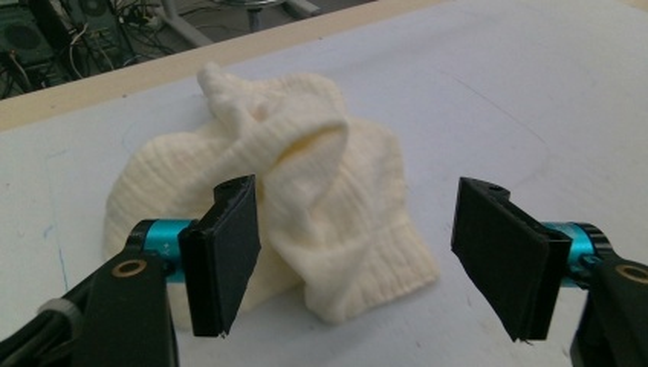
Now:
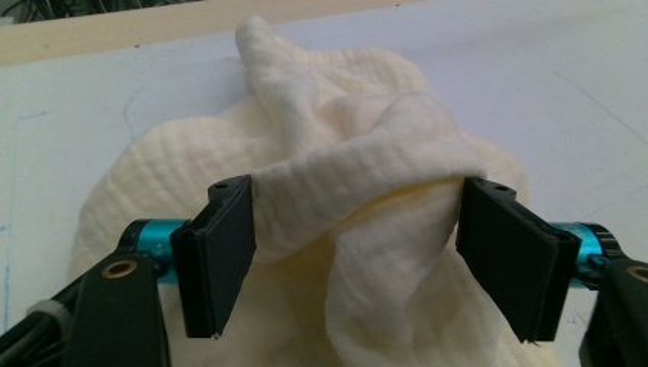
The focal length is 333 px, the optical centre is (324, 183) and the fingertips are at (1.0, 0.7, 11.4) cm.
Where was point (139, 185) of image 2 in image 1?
[143, 176]
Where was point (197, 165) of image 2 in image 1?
[179, 160]
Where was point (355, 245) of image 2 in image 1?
[273, 180]
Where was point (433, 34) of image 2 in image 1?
[348, 56]
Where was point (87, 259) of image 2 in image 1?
[116, 232]
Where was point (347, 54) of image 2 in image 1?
[281, 79]
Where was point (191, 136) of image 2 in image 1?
[173, 142]
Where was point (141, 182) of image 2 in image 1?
[144, 174]
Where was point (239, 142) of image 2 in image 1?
[204, 142]
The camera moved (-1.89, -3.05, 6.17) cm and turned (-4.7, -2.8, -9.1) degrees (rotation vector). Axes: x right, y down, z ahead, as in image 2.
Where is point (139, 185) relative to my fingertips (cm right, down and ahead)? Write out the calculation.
Same point in image 1: (143, 176)
Lens distortion: small
With the camera's turn undone = (143, 176) rotated by (4.7, 2.8, 9.1) degrees = (168, 122)
Parallax in y = 122 − 185 = -63 px
Pixels from centre = 122 − 183 = -61 px
Depth = (focal length × move down − pixels from centre × move ahead) ÷ parallax = (333 × (-3.05) − (-61) × 6.17) ÷ (-63) = (-1015.65 − (-376.37)) ÷ (-63) = -639.28 ÷ (-63) = 10.1 cm
Right of the camera = (x − centre x) × depth ÷ focal length = (139 − 324) × 10.1 ÷ 333 = -5.6 cm
Down from the camera = (y − centre y) × depth ÷ focal length = (185 − 183) × 10.1 ÷ 333 = 0.1 cm
From the fingertips = (right, down, depth) − fingertips = (-5.6, 0.1, 10.1) − (1.0, 0.7, 11.4) = (-6.6, -0.6, -1.3) cm
Between the fingers? no
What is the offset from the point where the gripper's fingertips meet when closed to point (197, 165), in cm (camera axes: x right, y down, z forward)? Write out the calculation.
Same point in image 1: (179, 160)
Lens distortion: small
With the camera's turn undone = (179, 160) rotated by (4.7, 2.8, 9.1) degrees = (204, 112)
Parallax in y = 112 − 165 = -53 px
Pixels from centre = 112 − 183 = -71 px
Depth = (focal length × move down − pixels from centre × move ahead) ÷ parallax = (333 × (-3.05) − (-71) × 6.17) ÷ (-53) = (-1015.65 − (-438.07)) ÷ (-53) = -577.58 ÷ (-53) = 10.9 cm
Right of the camera = (x − centre x) × depth ÷ focal length = (197 − 324) × 10.9 ÷ 333 = -4.2 cm
Down from the camera = (y − centre y) × depth ÷ focal length = (165 − 183) × 10.9 ÷ 333 = -0.6 cm
From the fingertips = (right, down, depth) − fingertips = (-4.2, -0.6, 10.9) − (1.0, 0.7, 11.4) = (-5.2, -1.3, -0.5) cm
Between the fingers? no
